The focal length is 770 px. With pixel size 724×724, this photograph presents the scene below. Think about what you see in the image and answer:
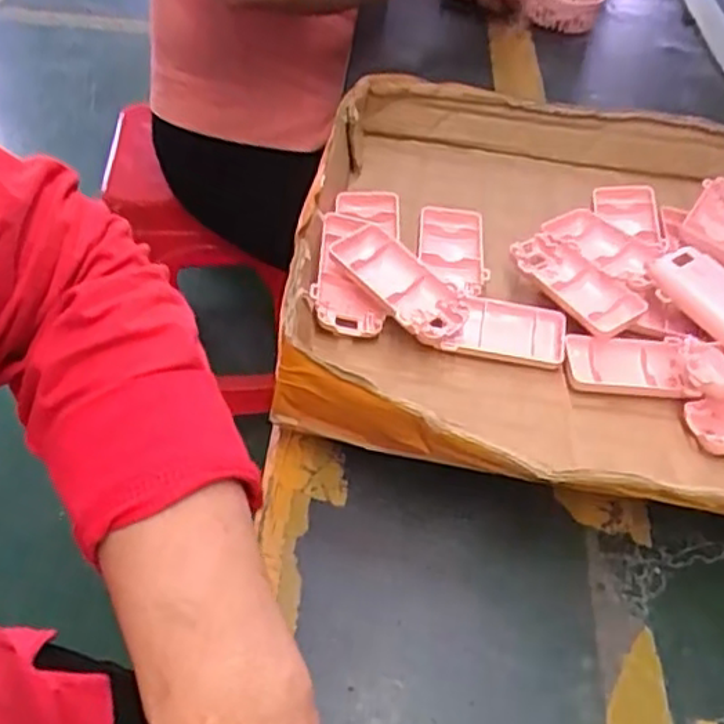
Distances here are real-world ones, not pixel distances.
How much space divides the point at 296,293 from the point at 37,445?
6.28 inches

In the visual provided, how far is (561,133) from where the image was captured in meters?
0.623

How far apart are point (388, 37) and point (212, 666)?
68.1 centimetres

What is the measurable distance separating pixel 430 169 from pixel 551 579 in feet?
1.197

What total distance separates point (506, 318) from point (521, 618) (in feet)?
0.670

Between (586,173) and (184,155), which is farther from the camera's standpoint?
(184,155)

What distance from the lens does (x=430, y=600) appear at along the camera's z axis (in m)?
0.375

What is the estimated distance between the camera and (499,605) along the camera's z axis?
0.377 metres

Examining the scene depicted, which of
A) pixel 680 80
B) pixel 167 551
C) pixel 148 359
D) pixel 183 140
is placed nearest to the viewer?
pixel 167 551

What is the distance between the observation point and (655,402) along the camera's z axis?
1.506 ft

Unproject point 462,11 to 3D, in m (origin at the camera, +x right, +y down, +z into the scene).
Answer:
(0.101, -0.353, 0.785)

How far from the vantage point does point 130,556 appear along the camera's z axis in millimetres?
264

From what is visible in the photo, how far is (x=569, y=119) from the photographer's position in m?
0.620

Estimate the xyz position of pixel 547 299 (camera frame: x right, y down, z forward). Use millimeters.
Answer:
(126, -43, 521)

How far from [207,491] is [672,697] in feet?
0.772

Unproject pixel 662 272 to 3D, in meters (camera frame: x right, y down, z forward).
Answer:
(0.197, -0.058, 0.501)

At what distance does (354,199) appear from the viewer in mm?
555

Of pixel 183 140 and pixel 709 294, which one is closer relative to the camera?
pixel 709 294

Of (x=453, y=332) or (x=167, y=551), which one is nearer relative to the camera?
(x=167, y=551)

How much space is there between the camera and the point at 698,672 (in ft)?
1.169

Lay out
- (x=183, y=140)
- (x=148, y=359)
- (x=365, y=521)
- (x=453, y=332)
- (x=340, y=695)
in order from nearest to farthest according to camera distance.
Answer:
(x=148, y=359), (x=340, y=695), (x=365, y=521), (x=453, y=332), (x=183, y=140)

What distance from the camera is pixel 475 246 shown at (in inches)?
22.10

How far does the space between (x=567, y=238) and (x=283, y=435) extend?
25.4 cm
